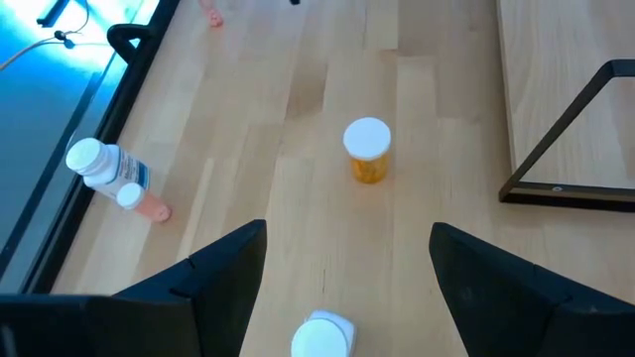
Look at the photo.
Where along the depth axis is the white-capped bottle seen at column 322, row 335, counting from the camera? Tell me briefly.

The depth of the white-capped bottle seen at column 322, row 335 is 22.4 centimetres.

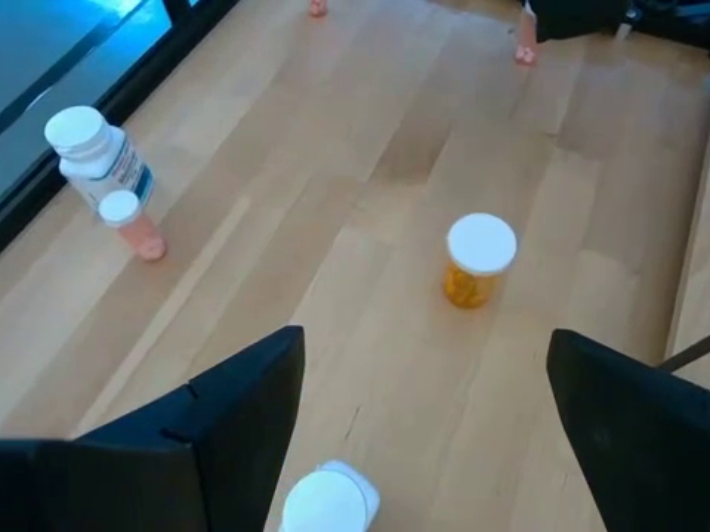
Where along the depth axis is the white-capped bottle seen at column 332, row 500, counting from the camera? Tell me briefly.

The depth of the white-capped bottle seen at column 332, row 500 is 22.5 centimetres.

